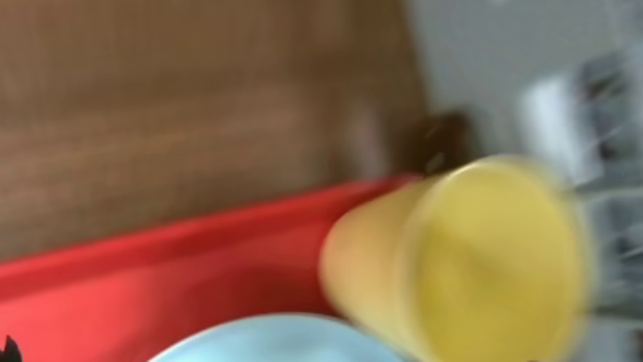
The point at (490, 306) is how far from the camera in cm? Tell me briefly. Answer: It's roughly 18.9 cm from the lens.
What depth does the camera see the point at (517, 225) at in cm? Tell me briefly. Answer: About 18.8 cm.
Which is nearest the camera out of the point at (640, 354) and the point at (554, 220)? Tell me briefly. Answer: Closer: the point at (554, 220)
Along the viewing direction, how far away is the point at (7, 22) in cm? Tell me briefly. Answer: That's 19.5 cm.
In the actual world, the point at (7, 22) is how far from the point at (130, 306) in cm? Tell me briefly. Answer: Best guess: 12.5 cm.
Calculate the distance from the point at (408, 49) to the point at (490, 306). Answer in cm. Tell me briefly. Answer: Best guess: 14.3 cm.
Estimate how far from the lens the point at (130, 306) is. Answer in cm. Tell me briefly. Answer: Looks like 20.2 cm.
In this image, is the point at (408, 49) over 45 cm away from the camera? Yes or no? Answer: No
